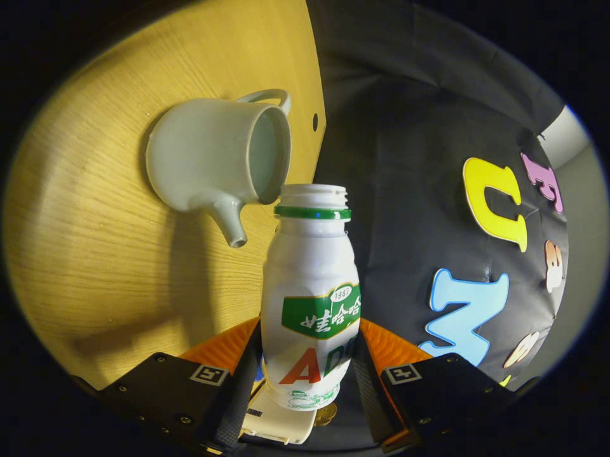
Operator: I'd like to know the distance between the spot at column 150, row 275 and the spot at column 205, row 318.
(A) 3.1 inches
(B) 6.6 inches
(C) 2.1 inches
(D) 4.5 inches
Robot: D
Operator: Tell me how far it is between the spot at column 222, row 344 and the spot at column 441, row 222.
(A) 8.8 inches
(B) 13.3 inches
(C) 20.0 inches
Robot: C
Operator: Estimate how far from the lens the spot at column 441, row 222 is.
(A) 26.1 inches
(B) 16.3 inches
Robot: B
Operator: Is it the case that the spot at column 355, row 239 is closer to the camera than the spot at column 205, row 318?
(A) Yes
(B) No
Robot: B
Operator: Less than 7 inches between the lens and the spot at column 222, row 344?
(A) No
(B) Yes
Robot: B
Operator: the depth at the spot at column 450, row 261?
(A) 15.1 inches
(B) 31.6 inches
(C) 21.8 inches
Robot: A
Operator: Which one's nearer, the spot at column 404, row 224 or the spot at column 150, row 275?
(A) the spot at column 150, row 275
(B) the spot at column 404, row 224
Robot: A
